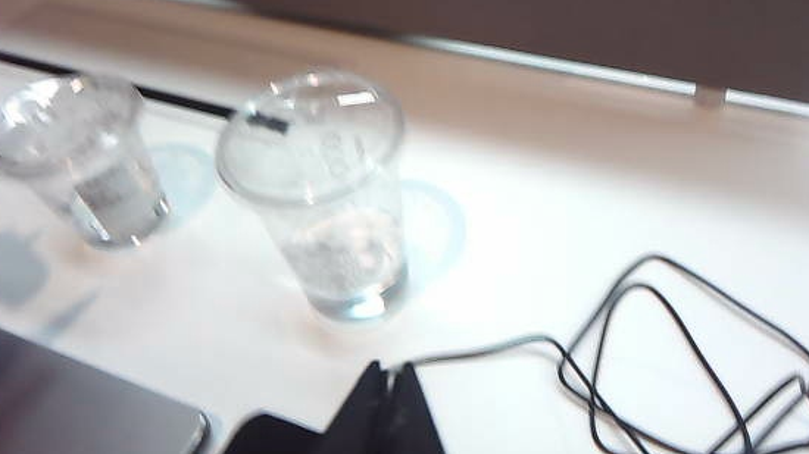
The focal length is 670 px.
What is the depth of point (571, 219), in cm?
46.8
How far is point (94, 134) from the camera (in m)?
0.42
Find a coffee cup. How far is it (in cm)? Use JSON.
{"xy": [81, 157], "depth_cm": 41.0}
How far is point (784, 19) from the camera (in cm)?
44.4
